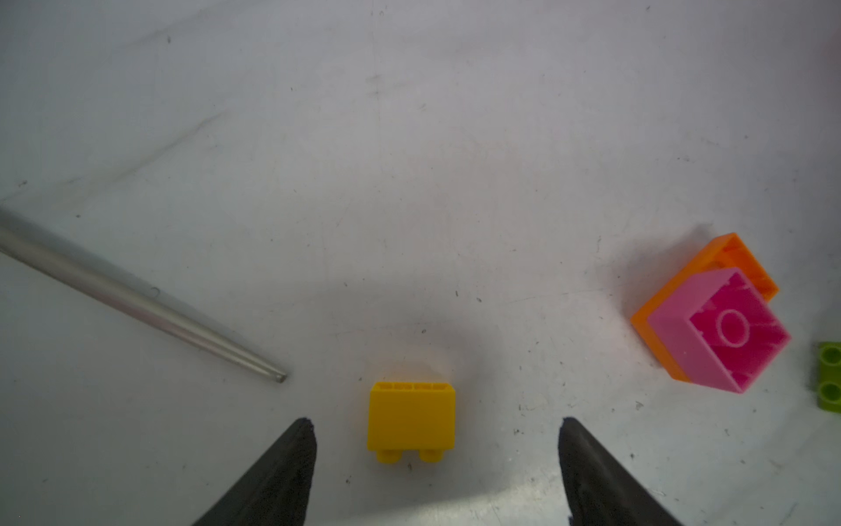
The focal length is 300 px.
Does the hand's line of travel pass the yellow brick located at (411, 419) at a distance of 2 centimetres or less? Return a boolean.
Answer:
true
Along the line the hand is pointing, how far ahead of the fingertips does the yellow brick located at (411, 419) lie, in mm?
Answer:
Approx. 7 millimetres.
